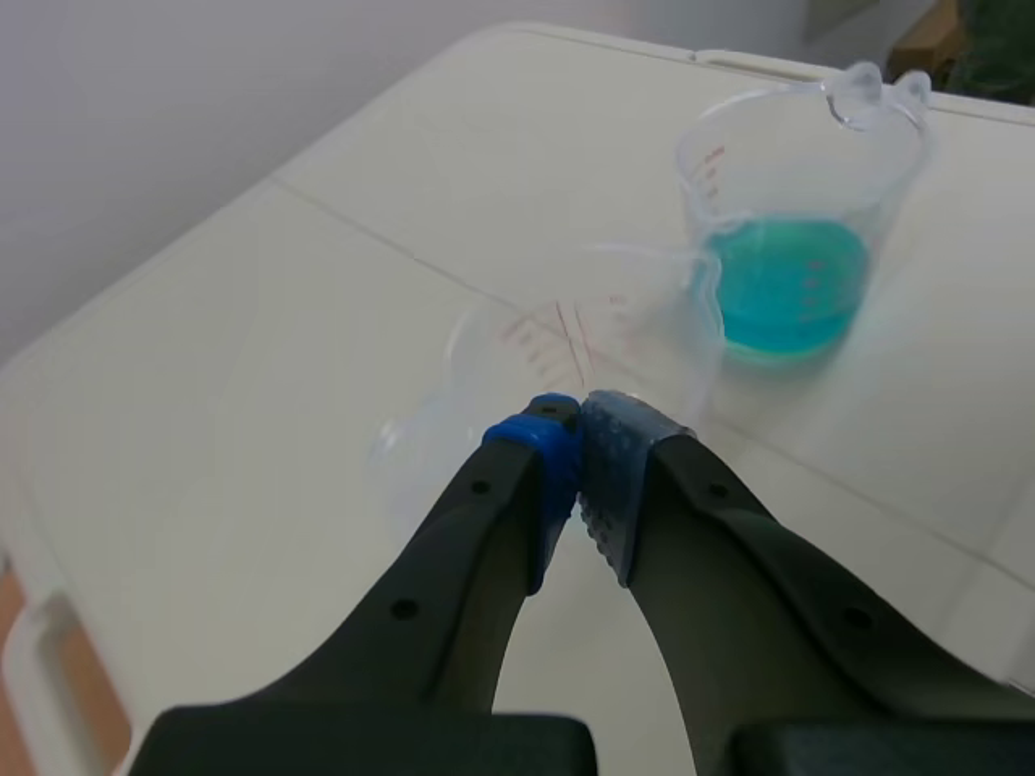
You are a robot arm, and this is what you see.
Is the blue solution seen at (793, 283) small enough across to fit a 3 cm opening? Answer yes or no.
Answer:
No.
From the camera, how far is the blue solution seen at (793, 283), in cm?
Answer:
27
